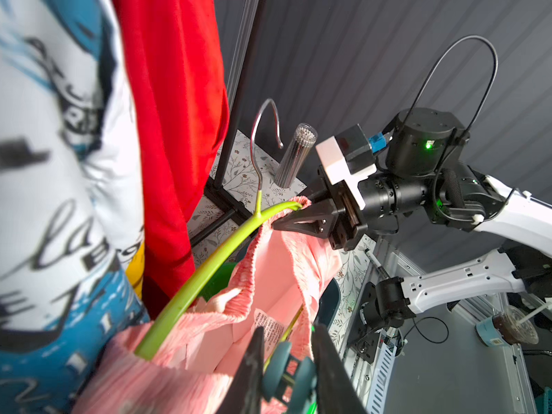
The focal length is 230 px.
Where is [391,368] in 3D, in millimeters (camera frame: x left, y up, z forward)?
(-278, -363, 543)

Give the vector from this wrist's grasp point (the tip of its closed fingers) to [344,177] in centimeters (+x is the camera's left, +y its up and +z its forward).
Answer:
(-6.1, 7.7, 12.6)

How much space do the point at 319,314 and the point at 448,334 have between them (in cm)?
44.4

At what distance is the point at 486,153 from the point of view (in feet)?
1.814

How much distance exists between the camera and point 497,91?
1.618 feet

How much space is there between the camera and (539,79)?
45.1cm

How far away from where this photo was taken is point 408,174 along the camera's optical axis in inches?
10.51

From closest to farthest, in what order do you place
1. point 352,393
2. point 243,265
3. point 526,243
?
point 352,393 < point 243,265 < point 526,243

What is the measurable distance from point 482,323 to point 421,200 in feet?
2.347

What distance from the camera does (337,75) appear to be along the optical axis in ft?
2.160

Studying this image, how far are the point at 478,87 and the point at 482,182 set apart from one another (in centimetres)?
36.7

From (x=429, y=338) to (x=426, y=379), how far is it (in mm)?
112

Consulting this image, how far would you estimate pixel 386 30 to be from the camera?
1.808 ft

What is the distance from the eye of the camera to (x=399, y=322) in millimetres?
504

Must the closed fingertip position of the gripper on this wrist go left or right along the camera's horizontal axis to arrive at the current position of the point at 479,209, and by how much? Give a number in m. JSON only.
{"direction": "right", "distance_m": 0.242}

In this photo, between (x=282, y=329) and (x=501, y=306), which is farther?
(x=501, y=306)

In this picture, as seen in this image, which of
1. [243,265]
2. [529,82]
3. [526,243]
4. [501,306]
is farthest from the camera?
[501,306]

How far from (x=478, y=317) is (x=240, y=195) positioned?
0.892 metres

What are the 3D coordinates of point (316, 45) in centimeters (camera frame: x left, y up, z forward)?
(-11.7, 42.9, 65.4)

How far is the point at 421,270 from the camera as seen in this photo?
796 millimetres

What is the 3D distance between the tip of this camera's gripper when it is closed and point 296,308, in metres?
0.193

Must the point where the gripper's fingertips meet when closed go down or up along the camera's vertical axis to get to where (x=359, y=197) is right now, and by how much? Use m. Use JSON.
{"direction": "up", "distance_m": 0.060}

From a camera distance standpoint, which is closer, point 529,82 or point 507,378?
point 529,82

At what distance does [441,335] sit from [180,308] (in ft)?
2.658

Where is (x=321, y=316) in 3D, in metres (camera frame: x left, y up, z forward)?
(-0.108, -0.240, 0.540)

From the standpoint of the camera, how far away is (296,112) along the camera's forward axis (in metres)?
0.780

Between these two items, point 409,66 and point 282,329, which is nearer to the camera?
point 282,329
